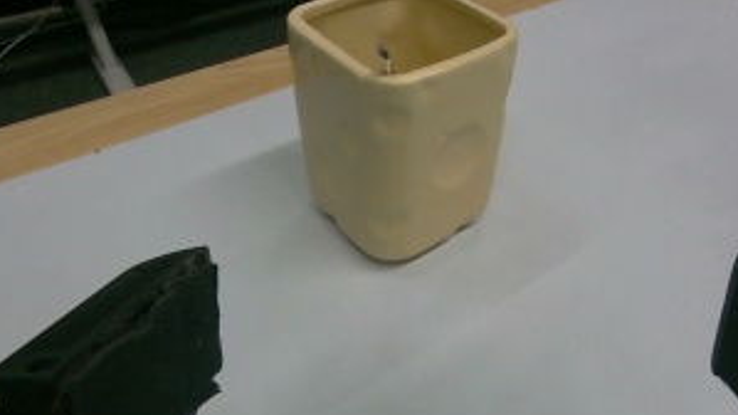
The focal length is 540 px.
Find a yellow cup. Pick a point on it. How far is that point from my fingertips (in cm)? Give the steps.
Where the fingertips would meet: at (465, 285), depth ≈ 11.2 cm
Yellow cup: at (401, 50), depth ≈ 28.7 cm
Forward = object depth − fingertip depth = 28.7 − 11.2 = 17.5 cm
Right of the fingertips ≈ -1.8 cm
Down from the fingertips ≈ -11.6 cm
Total distance = √(forward² + right² + down²) = √(17.5² + (-1.8)² + (-11.6)²) = 21.1 cm
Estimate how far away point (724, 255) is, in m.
0.298
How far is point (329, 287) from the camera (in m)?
0.270
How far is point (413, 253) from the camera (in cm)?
27.5
